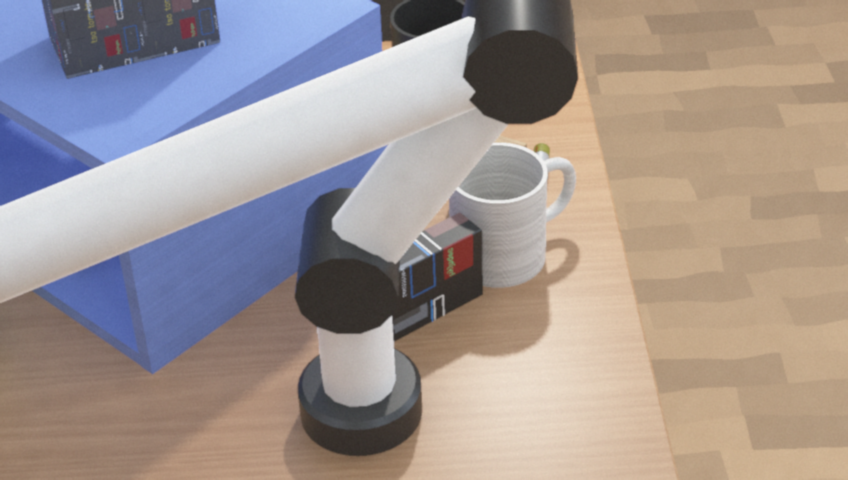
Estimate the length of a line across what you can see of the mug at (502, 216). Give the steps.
Physical size ~ 9.8 cm
Edge pixels: (483, 263), (530, 150)
Apparent size = sqrt((530 - 483)**2 + (263 - 150)**2) = 122 px
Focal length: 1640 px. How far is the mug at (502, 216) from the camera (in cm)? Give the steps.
Depth = focal length * physical size / apparent size = 1640 * 9.8 / 122 = 131.7 cm
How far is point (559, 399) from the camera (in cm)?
120.1
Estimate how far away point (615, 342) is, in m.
1.246
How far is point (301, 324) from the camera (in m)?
1.272
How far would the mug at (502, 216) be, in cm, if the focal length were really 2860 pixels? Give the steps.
Depth = focal length * physical size / apparent size = 2860 * 9.8 / 122 = 229.7 cm
